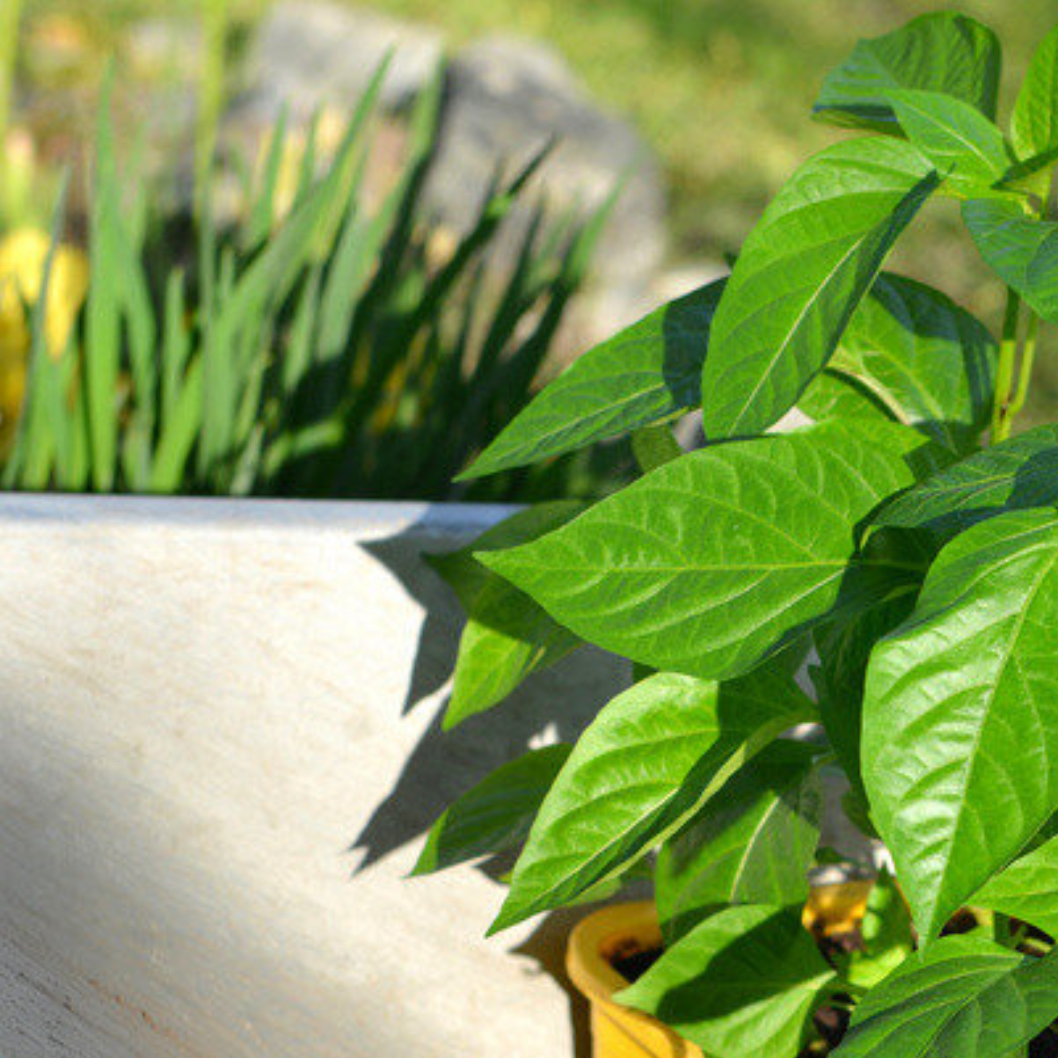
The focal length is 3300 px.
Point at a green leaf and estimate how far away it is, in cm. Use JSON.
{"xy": [713, 550], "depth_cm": 88.9}
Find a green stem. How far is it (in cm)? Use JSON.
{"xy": [3, 69], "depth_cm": 191.5}
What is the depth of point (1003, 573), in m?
0.85
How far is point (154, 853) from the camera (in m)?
1.07
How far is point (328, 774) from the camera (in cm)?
111.8
